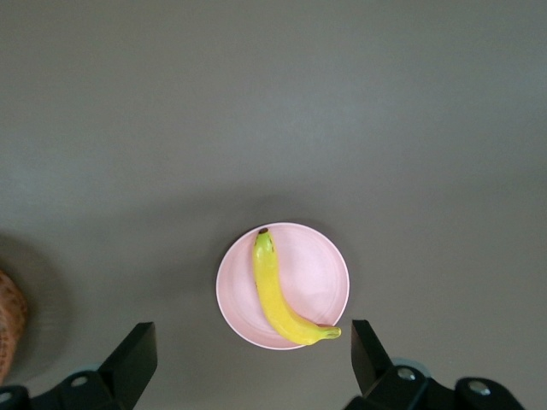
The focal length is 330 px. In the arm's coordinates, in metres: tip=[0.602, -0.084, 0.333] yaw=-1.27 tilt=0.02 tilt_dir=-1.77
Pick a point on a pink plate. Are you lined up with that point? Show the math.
Pink plate: at (241, 299)
Where the gripper would land: (262, 218)
Error right in the picture ≈ -0.035 m
Error up in the picture ≈ -0.123 m
Picture right, in the arm's axes = (cos(yaw), sin(yaw)) = (cos(-1.27), sin(-1.27)) = (0.296, -0.955)
Picture up, in the arm's axes = (-sin(yaw), cos(yaw)) = (0.955, 0.296)
Move = error right × picture right + error up × picture up = -0.035 × (0.296, -0.955) + (-0.123) × (0.955, 0.296) = (-0.128, -0.003) m
Goal = tip + move = (0.602, -0.084) + (-0.128, -0.003) = (0.474, -0.087) m
Length of the move = √((-0.128)² + (-0.003)²) = 0.128 m
Lined up (within 0.02 m)? 0.128 ≥ 0.02, so no
